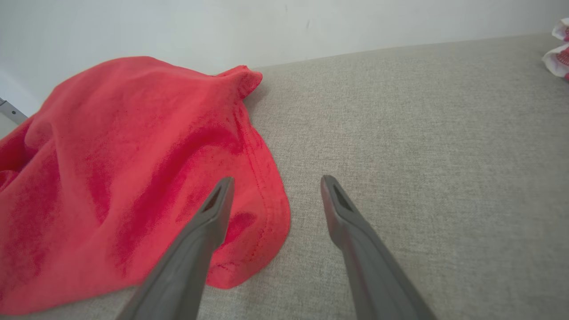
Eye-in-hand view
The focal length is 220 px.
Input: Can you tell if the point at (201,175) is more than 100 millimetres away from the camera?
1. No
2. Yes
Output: 2
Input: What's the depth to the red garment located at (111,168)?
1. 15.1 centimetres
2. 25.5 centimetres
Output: 1
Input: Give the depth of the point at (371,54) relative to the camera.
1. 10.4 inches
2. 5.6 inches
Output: 1
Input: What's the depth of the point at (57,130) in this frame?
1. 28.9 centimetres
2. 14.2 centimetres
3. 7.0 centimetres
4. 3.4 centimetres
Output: 2
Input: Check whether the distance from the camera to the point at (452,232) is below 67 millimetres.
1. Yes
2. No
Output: 2
